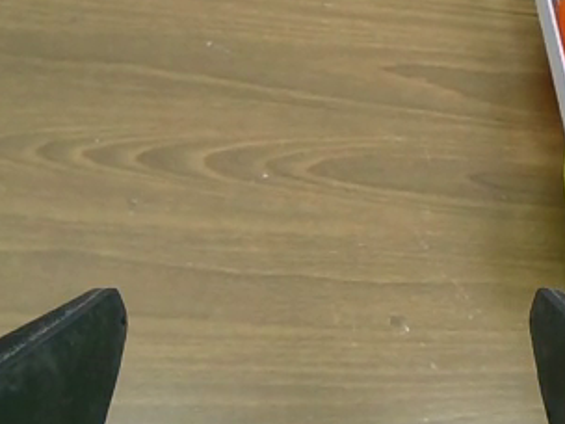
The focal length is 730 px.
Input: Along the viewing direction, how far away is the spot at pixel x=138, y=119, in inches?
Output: 16.2 inches.
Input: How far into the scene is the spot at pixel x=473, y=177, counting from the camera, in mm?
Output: 420 millimeters.
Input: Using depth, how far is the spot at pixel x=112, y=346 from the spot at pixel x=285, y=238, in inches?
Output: 9.6 inches.
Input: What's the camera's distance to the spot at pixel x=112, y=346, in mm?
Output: 149 millimeters.
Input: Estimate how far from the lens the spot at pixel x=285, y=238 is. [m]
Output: 0.389 meters.
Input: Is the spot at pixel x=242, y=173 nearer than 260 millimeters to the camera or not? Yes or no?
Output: No.
